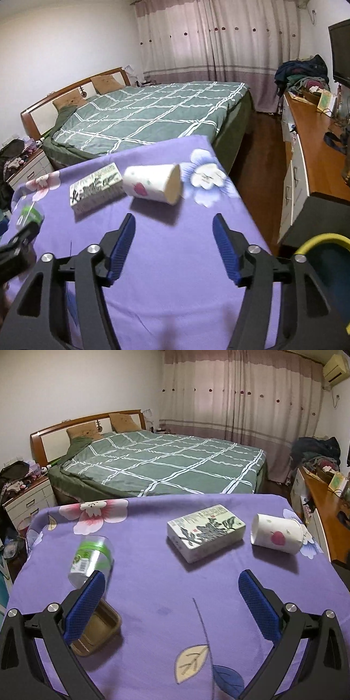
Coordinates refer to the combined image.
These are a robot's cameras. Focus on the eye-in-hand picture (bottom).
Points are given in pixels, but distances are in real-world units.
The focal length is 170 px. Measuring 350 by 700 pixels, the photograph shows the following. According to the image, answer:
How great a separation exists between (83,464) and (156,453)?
0.674 meters

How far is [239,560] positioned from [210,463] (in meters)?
1.051

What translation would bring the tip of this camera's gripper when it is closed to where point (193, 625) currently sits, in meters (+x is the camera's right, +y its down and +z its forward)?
(0.028, 0.083, 0.041)

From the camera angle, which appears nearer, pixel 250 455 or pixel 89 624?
pixel 89 624

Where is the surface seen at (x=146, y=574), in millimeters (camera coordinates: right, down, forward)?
(-40, 72, 229)

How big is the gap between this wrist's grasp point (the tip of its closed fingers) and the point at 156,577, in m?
0.105

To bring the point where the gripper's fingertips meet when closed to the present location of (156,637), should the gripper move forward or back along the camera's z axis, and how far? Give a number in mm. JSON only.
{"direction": "forward", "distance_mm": 27}

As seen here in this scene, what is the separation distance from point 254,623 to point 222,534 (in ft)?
0.467

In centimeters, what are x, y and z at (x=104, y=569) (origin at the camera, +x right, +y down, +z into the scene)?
(-9.3, 6.0, 20.0)

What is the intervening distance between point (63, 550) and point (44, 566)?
0.164ft

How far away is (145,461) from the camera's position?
1207 mm

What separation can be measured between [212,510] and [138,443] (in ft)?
6.168

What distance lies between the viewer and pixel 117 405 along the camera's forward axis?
202.1 centimetres

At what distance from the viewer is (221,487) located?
2.663ft

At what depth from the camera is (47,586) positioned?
193mm

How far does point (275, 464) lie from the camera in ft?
7.470

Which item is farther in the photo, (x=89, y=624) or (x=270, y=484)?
(x=270, y=484)

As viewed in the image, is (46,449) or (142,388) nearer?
(46,449)

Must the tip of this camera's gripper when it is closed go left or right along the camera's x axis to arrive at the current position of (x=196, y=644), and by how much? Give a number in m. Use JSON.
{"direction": "right", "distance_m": 0.030}

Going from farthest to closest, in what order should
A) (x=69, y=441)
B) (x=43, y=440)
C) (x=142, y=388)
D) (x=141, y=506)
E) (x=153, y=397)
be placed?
1. (x=153, y=397)
2. (x=142, y=388)
3. (x=69, y=441)
4. (x=43, y=440)
5. (x=141, y=506)

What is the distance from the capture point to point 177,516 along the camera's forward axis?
335 millimetres

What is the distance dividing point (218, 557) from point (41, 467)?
2117 mm

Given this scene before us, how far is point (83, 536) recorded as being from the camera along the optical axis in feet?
0.945

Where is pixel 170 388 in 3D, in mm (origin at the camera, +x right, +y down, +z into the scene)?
(-55, -2683, 2444)

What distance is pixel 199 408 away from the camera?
8.134 feet

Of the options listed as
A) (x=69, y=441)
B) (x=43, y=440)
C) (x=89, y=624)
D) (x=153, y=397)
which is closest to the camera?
(x=89, y=624)

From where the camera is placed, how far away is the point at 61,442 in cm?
150.2
